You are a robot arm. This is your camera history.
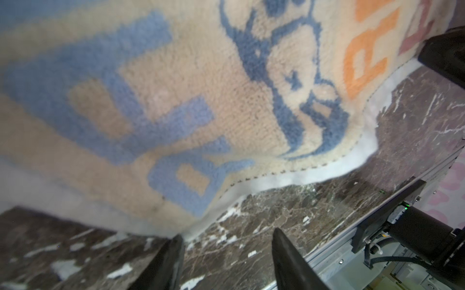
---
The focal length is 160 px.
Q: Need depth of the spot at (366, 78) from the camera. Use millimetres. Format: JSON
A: {"result_mm": 108}
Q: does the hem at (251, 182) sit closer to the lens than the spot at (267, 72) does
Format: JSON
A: {"result": false}
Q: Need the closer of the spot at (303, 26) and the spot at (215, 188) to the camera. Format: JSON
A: {"result": "spot at (303, 26)"}
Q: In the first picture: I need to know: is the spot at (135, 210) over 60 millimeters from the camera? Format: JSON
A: {"result": true}
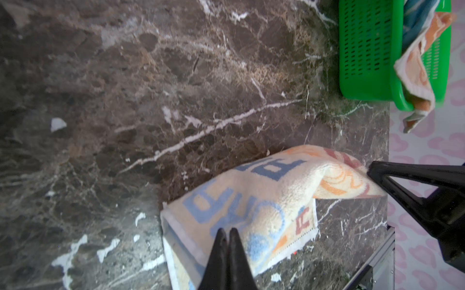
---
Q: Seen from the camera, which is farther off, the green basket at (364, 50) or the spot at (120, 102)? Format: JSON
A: {"result": "green basket at (364, 50)"}
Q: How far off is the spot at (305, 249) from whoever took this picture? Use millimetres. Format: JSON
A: {"result_mm": 307}
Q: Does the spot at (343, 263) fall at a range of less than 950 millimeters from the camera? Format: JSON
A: {"result": true}
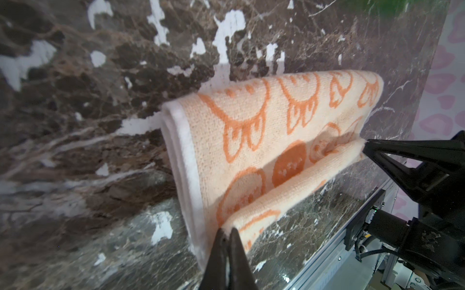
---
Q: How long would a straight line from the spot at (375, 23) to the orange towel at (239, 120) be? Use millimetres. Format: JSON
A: {"result_mm": 250}
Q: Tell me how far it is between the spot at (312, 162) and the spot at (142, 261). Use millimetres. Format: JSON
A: {"result_mm": 169}
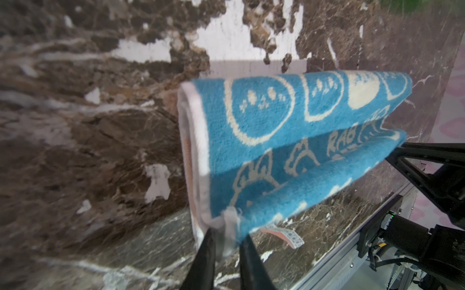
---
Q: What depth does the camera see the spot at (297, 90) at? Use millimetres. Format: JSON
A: {"result_mm": 105}
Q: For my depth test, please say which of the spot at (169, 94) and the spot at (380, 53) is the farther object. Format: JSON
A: {"result": "spot at (380, 53)"}
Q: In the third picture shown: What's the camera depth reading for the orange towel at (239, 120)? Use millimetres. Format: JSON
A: {"result_mm": 96}
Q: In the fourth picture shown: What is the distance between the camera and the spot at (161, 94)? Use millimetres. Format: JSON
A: {"result_mm": 89}
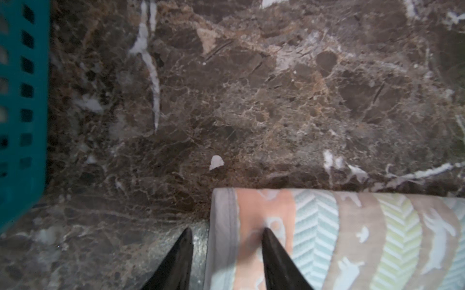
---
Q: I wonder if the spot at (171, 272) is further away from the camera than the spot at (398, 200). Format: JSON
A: {"result": false}
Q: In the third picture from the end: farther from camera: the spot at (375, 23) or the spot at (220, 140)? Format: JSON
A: {"result": "spot at (375, 23)"}
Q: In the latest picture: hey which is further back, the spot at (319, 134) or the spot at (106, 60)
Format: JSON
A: {"result": "spot at (319, 134)"}
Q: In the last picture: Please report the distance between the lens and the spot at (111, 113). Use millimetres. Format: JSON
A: {"result_mm": 99}
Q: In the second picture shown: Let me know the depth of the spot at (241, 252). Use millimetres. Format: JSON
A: {"result_mm": 73}
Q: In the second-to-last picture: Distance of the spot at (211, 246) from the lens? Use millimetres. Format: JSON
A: {"result_mm": 76}
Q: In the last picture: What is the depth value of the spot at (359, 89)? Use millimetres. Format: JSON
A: {"result_mm": 122}
